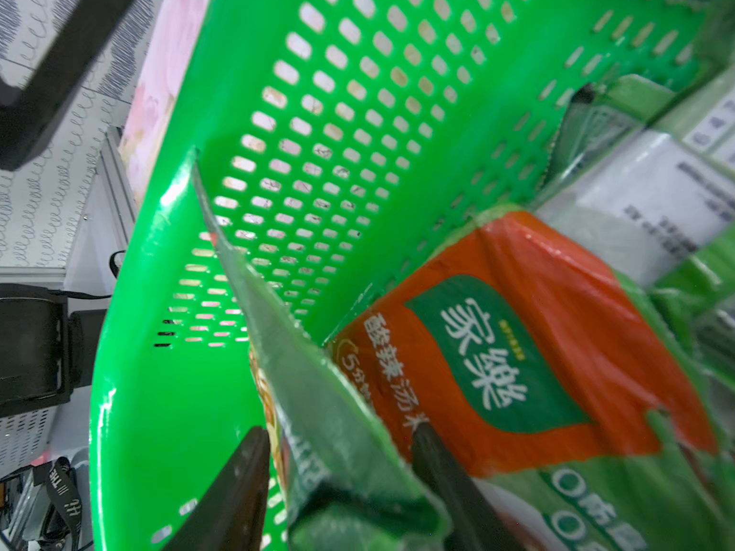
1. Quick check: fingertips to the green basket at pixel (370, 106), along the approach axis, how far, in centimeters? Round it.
About 6 cm.
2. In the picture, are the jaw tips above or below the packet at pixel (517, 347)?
In the picture, the jaw tips are below the packet at pixel (517, 347).
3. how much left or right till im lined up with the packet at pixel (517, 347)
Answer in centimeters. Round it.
Close to 5 cm to the right.
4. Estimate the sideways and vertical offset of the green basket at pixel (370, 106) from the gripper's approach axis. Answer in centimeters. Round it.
It's 1 cm to the right and 8 cm up.
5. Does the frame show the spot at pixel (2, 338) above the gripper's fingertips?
Yes.
